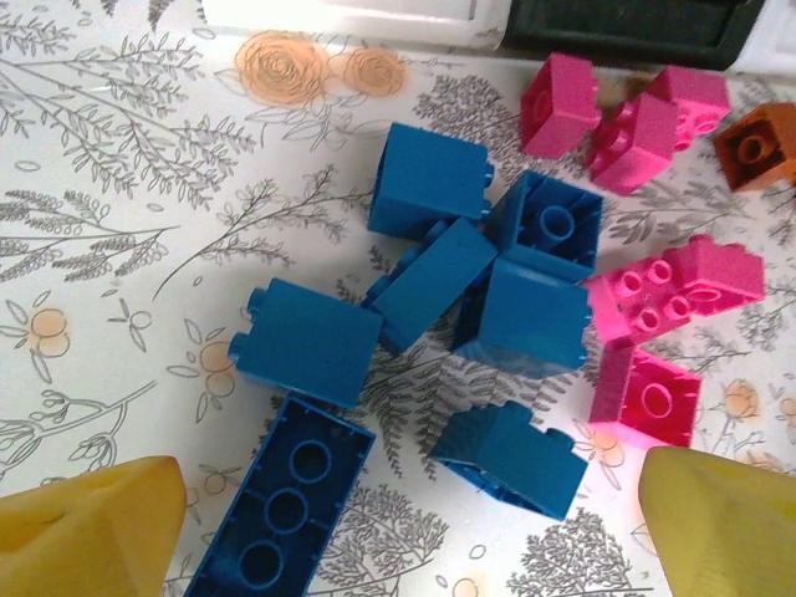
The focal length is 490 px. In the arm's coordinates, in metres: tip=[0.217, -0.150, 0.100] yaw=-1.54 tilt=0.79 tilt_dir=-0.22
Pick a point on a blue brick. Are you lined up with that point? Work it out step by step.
Blue brick: at (266, 547)
Spot straight below the gripper: (361, 468)
Gap right in the picture ≈ -0.028 m
Gap up in the picture ≈ -0.023 m
Picture right, in the arm's axes = (cos(yaw), sin(yaw)) = (cos(-1.54), sin(-1.54)) = (0.031, -1.000)
Picture up, in the arm's axes = (-sin(yaw), cos(yaw)) = (1.000, 0.031)
Move = gap right · picture right + gap up · picture up = -0.028 · (0.031, -1.000) + (-0.023) · (1.000, 0.031) = (-0.024, 0.027) m
Target = tip + move = (0.217, -0.150) + (-0.024, 0.027) = (0.193, -0.123) m
Distance to move = √((-0.024)² + 0.027²) = 0.036 m
Lined up (within 0.02 m)? 0.036 ≥ 0.02, so no
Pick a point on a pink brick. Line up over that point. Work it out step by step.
Pink brick: at (560, 112)
Spot straight below the gripper: (361, 468)
Gap right in the picture ≈ 0.078 m
Gap up in the picture ≈ 0.137 m
Picture right, in the arm's axes = (cos(yaw), sin(yaw)) = (cos(-1.54), sin(-1.54)) = (0.031, -1.000)
Picture up, in the arm's axes = (-sin(yaw), cos(yaw)) = (1.000, 0.031)
Move = gap right · picture right + gap up · picture up = 0.078 · (0.031, -1.000) + 0.137 · (1.000, 0.031) = (0.139, -0.074) m
Target = tip + move = (0.217, -0.150) + (0.139, -0.074) = (0.356, -0.224) m
Distance to move = √(0.139² + (-0.074)²) = 0.157 m
Already lined up (within 0.02 m)? 0.157 ≥ 0.02, so no
